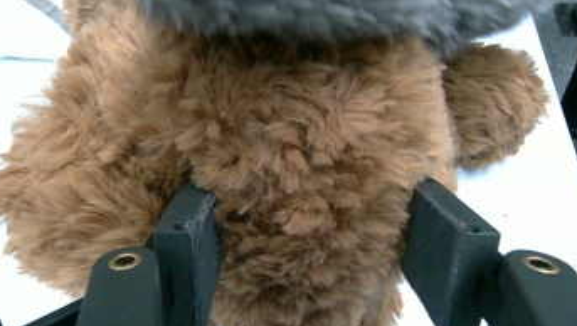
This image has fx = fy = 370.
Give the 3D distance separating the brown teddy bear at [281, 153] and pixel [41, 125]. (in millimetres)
67

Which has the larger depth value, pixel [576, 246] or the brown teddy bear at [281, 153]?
pixel [576, 246]

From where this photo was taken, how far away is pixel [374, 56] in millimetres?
81

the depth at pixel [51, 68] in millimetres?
261

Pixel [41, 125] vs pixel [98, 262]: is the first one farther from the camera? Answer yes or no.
yes

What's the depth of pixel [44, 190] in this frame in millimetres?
86

